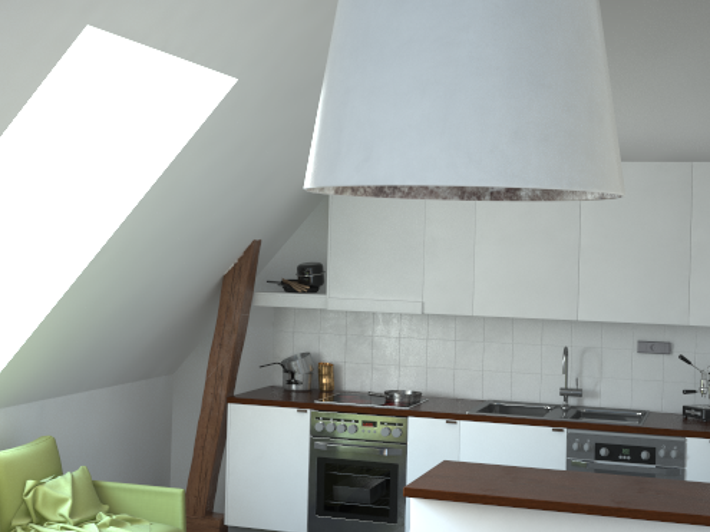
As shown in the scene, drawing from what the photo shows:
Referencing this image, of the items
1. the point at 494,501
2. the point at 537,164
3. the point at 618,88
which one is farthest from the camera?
the point at 618,88

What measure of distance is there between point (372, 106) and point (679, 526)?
2712 millimetres

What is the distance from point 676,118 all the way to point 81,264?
3691 mm

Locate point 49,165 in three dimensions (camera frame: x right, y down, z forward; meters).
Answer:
(-1.47, -0.48, 6.04)

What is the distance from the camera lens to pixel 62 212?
19.8 feet

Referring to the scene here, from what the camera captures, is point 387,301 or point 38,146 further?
point 387,301

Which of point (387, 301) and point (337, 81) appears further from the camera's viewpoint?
point (387, 301)

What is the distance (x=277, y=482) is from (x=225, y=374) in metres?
0.74

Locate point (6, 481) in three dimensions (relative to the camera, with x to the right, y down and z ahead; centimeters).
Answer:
(-164, 101, 591)

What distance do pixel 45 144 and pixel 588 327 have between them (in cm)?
350

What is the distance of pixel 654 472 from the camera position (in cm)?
690

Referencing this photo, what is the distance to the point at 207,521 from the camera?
7.81m

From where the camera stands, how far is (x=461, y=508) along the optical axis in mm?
4914

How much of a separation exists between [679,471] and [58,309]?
336 cm

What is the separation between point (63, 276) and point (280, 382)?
8.48 ft

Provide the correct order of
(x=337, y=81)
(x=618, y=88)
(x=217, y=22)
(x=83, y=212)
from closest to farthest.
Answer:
(x=337, y=81) → (x=217, y=22) → (x=83, y=212) → (x=618, y=88)

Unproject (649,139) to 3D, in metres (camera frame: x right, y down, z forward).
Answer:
(1.74, -0.75, 7.67)

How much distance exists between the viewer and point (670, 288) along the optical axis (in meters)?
7.19

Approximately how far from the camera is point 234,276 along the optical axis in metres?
7.76

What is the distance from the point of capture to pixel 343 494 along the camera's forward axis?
7.44 meters

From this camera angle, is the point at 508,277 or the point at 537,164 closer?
the point at 537,164

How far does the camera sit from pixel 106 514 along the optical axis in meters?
6.18

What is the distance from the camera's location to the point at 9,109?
4396mm
